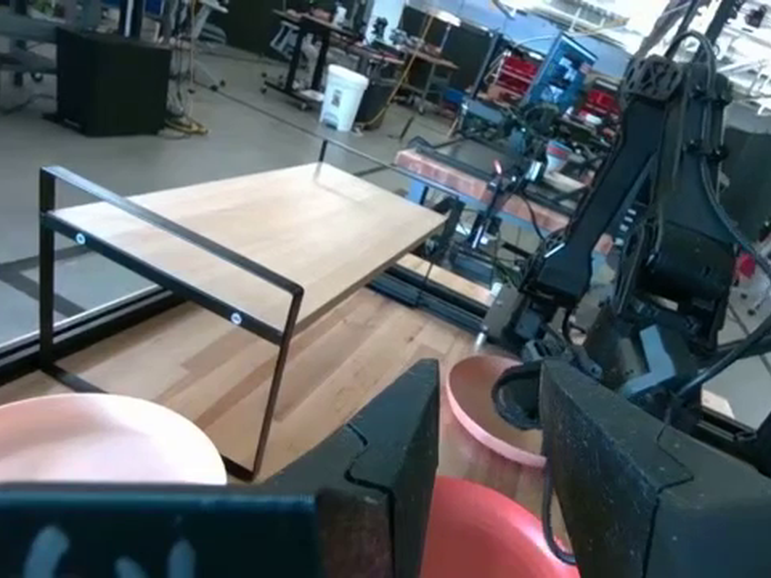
Q1. Moving forward 0.35 meters along where it's aimed, does the hand stay short of the orange plate @ (484,535)? Reply YES or NO.
A1. NO

